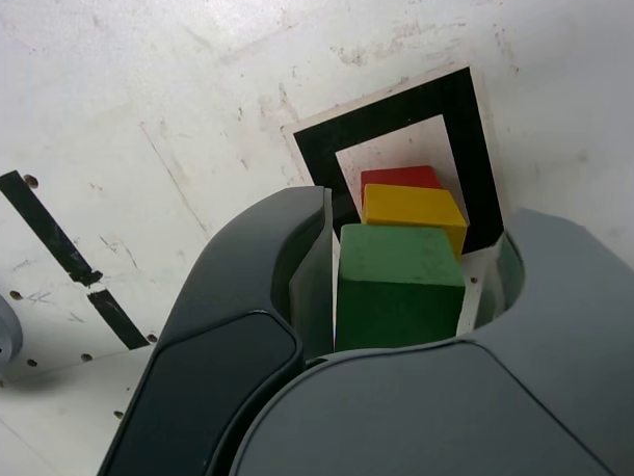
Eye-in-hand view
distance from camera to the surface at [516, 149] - 8.8 inches.
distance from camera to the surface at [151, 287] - 11.4 inches.
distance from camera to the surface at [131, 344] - 12.5 inches.
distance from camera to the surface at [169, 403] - 2.4 inches.
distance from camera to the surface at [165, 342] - 2.8 inches.
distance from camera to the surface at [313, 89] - 8.6 inches.
